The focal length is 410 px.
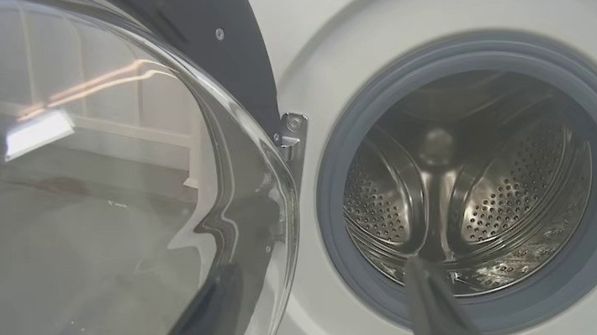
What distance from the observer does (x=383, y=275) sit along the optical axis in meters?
0.48

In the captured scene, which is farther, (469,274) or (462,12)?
(469,274)

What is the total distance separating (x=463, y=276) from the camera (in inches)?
18.63

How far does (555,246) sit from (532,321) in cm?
8.8

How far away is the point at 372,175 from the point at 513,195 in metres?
0.15

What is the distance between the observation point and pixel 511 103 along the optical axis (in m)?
0.39

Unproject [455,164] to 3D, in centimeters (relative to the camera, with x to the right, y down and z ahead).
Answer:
(16.9, -0.2, 43.7)

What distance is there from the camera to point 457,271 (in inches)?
18.75

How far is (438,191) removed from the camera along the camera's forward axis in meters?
0.45

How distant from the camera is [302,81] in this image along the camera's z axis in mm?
399

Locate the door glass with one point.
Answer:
(7, 202)

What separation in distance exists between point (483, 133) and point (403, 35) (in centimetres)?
13.3

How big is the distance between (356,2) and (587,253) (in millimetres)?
342

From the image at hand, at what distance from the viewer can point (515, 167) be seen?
419 millimetres

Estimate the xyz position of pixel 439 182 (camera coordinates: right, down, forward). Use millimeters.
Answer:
(156, 17, 449)

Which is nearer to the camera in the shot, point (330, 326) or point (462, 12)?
point (462, 12)

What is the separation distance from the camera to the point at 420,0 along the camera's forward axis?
14.09 inches
